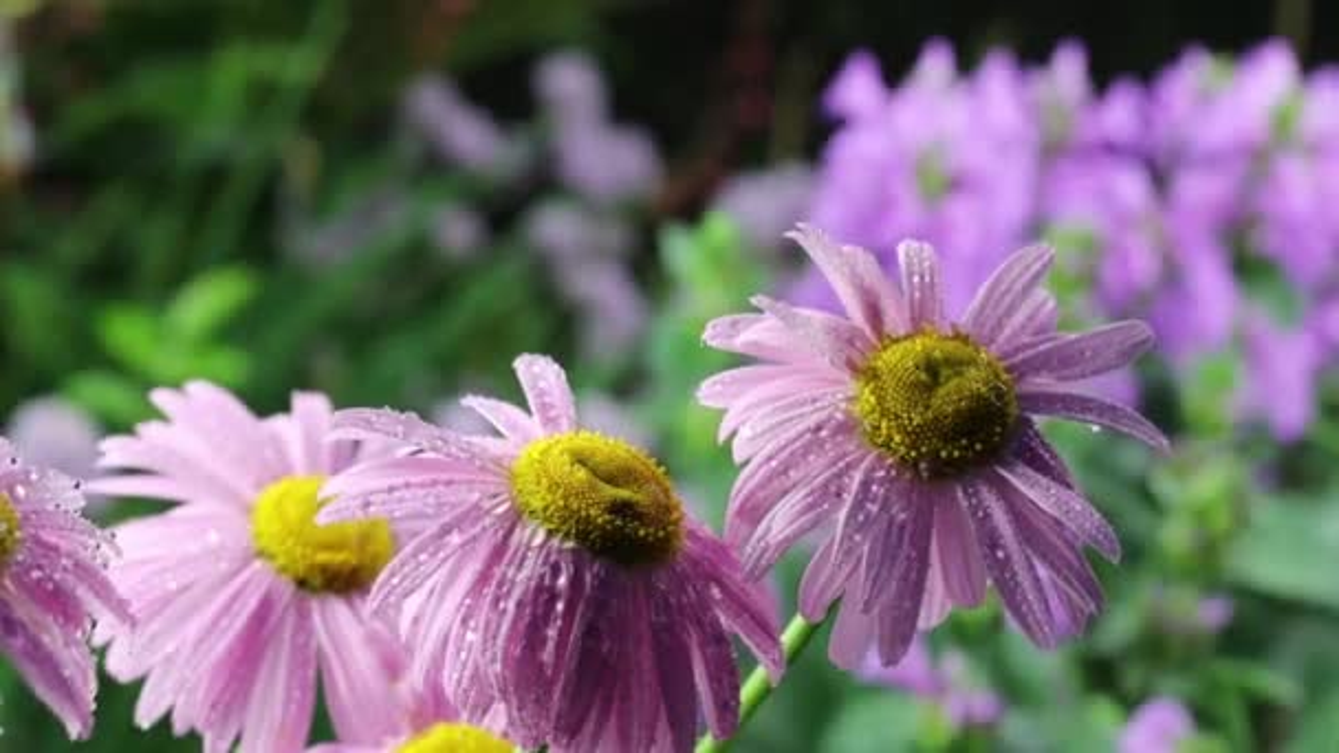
From the camera, how far is the yellow flower center at column 600, row 496?
A) 502 millimetres
B) 1076 millimetres
Answer: A
Find the depth of the purple petal at column 1009, row 562.
A) 2144 millimetres
B) 512 millimetres
C) 1048 millimetres
D) 250 millimetres
Answer: B
From the camera, how far is the point at column 932, row 335?
A) 522 millimetres
B) 1073 millimetres
C) 748 millimetres
D) 364 millimetres
Answer: A
